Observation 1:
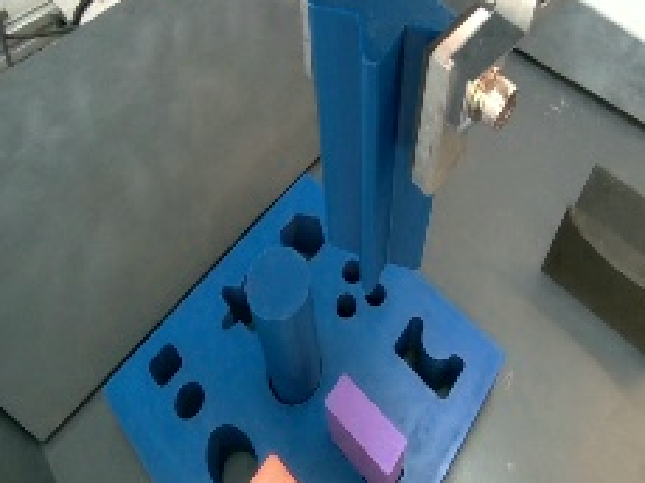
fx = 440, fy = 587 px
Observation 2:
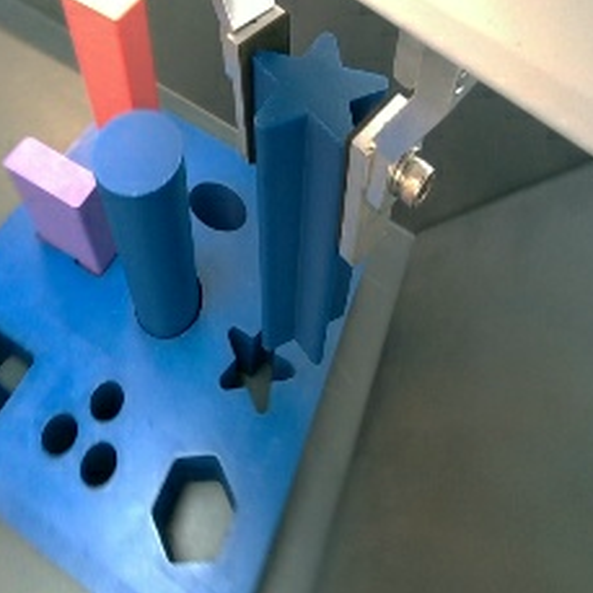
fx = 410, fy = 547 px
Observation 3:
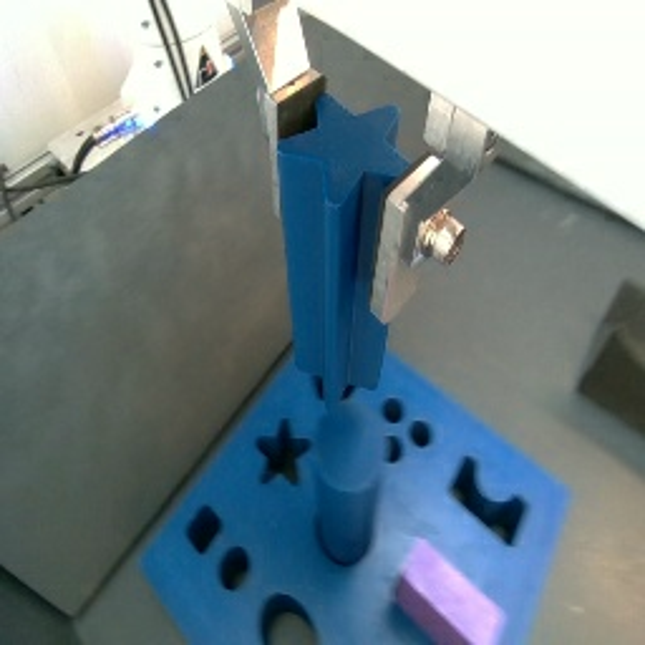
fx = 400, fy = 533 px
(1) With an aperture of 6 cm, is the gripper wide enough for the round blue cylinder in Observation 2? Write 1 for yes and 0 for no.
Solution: 1
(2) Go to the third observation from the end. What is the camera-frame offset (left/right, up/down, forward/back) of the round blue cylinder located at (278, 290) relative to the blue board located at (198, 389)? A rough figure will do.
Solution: right 8 cm, then up 7 cm, then back 8 cm
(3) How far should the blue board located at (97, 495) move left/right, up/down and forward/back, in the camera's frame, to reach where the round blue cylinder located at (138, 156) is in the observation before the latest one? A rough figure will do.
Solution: right 3 cm, then up 13 cm, then back 3 cm
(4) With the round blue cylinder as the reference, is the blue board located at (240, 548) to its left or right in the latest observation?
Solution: left
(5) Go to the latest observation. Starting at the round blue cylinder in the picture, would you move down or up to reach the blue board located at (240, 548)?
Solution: down
